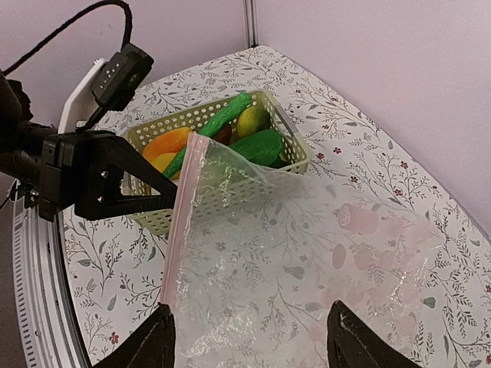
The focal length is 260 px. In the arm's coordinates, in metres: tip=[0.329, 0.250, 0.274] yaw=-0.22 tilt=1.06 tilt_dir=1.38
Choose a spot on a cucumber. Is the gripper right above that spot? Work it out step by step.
Cucumber: pixel (239, 103)
Going straight down, the gripper lands at: (261, 337)
Gap right in the image ≈ -0.022 m
Gap up in the image ≈ 0.379 m
Image right, in the arm's axes = (cos(yaw), sin(yaw)) = (cos(-0.22), sin(-0.22)) = (0.976, -0.218)
Image up, in the arm's axes = (-sin(yaw), cos(yaw)) = (0.218, 0.976)
Move = gap right × image right + gap up × image up = -0.022 × (0.976, -0.218) + 0.379 × (0.218, 0.976) = (0.061, 0.375) m
Target = tip + move = (0.329, 0.250) + (0.061, 0.375) = (0.390, 0.625) m
Distance to move = √(0.061² + 0.375²) = 0.380 m
Lined up (within 0.02 m)? 0.380 ≥ 0.02, so no
